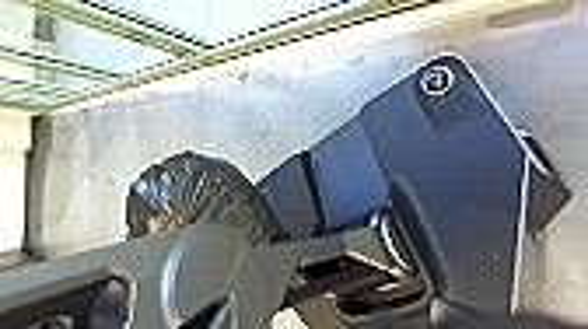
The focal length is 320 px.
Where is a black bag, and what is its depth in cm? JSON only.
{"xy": [197, 187], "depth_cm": 54.8}
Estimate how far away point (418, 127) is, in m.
0.595
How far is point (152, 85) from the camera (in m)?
1.922
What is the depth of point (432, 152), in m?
0.573
